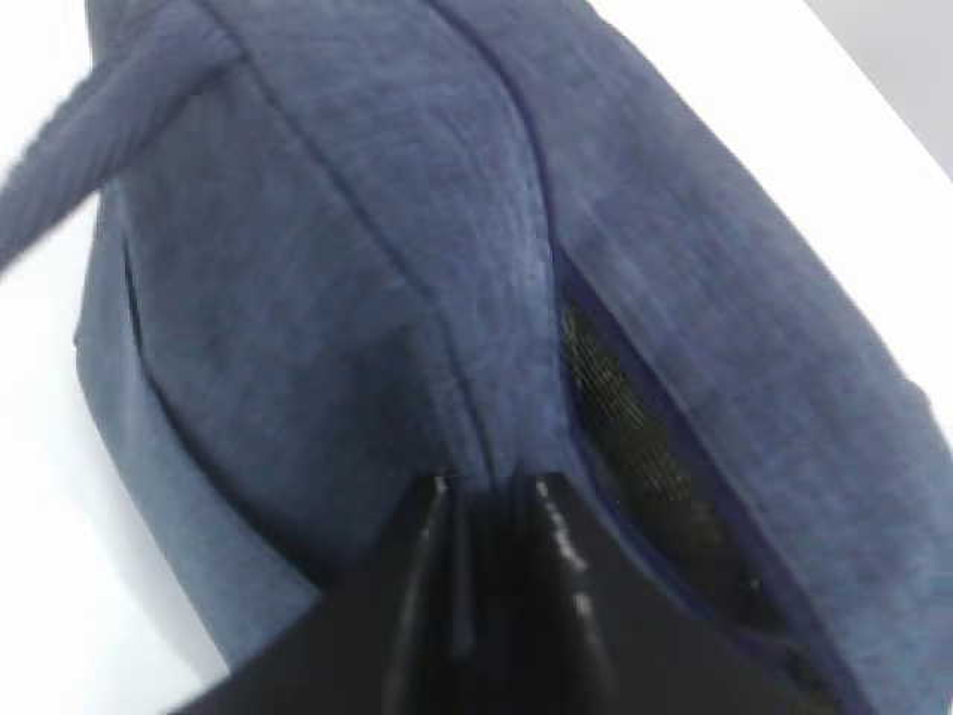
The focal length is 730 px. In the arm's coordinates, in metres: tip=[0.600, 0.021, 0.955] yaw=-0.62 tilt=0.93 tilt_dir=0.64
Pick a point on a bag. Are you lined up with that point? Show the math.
Bag: at (414, 239)
Going straight down, the gripper lands at: (490, 526)
Offset right in the image: about -0.023 m
Offset up in the image: about 0.035 m
Image right, in the arm's axes = (cos(yaw), sin(yaw)) = (cos(-0.62), sin(-0.62)) = (0.814, -0.581)
Image up, in the arm's axes = (-sin(yaw), cos(yaw)) = (0.581, 0.814)
Move = offset right * image right + offset up * image up = -0.023 * (0.814, -0.581) + 0.035 * (0.581, 0.814) = (0.002, 0.042) m
Goal = tip + move = (0.600, 0.021) + (0.002, 0.042) = (0.602, 0.063) m
Distance to move = sqrt(0.002^2 + 0.042^2) = 0.042 m
Lined up (within 0.02 m)? 0.042 >= 0.02, so no
